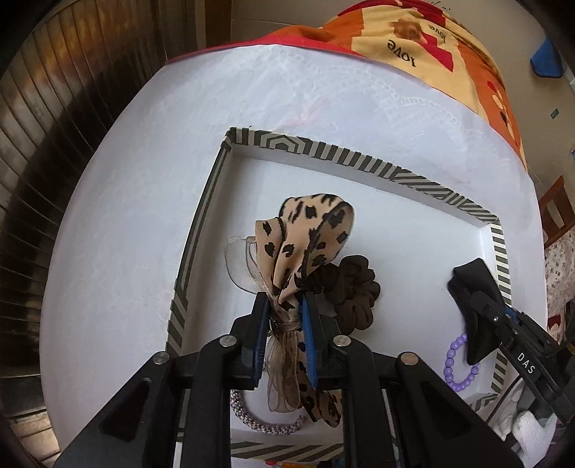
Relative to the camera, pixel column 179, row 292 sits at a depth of 11 centimetres.
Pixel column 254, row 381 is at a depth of 6 centimetres.
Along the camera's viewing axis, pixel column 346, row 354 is 7 centimetres out.
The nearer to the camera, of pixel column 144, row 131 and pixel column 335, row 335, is pixel column 335, row 335.
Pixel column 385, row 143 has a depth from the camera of 20 centimetres.
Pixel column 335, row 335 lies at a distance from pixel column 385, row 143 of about 20 centimetres.
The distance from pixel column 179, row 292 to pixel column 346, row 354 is 9 centimetres.
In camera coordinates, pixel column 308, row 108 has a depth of 19 centimetres.
